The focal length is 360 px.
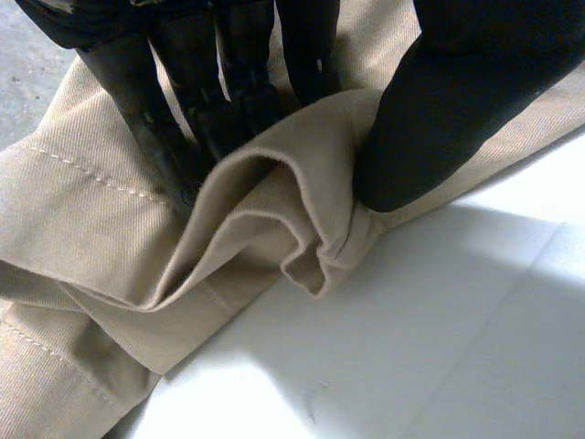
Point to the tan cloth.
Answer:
[265, 211]

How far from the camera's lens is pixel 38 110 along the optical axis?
472mm

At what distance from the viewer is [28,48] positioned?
45.7 centimetres

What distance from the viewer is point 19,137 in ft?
1.532

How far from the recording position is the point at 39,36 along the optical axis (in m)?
0.460
